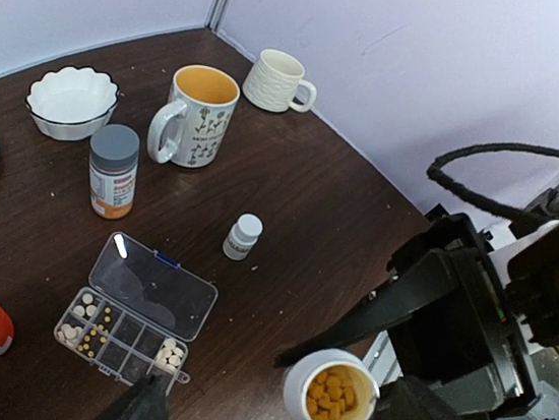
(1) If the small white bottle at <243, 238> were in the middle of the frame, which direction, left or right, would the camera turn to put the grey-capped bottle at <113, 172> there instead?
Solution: left
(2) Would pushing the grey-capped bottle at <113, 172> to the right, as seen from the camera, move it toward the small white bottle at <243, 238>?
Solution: yes
